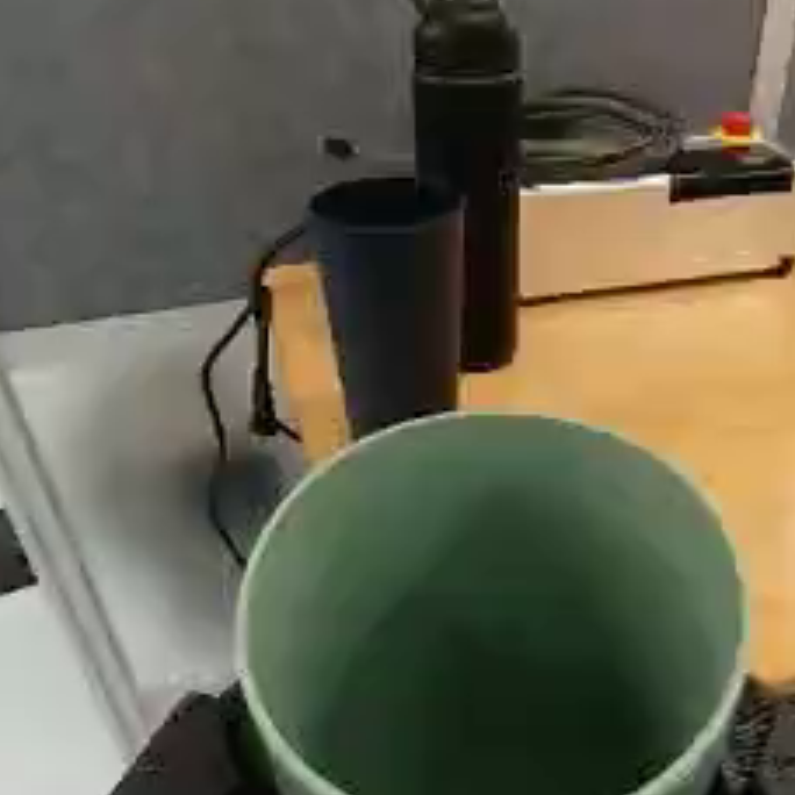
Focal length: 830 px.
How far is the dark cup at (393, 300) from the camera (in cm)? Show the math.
True span ≈ 8.0 cm
Opposite edges: (326, 314), (463, 286)
Span in pixels = √((463 − 326)² + (314 − 286)²) = 140 px
Depth = focal length × true span / span in pixels = 830 × 8.0 / 140 = 47.4 cm
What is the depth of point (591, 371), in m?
0.657
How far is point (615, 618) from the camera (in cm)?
16.7
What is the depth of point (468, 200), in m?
0.575
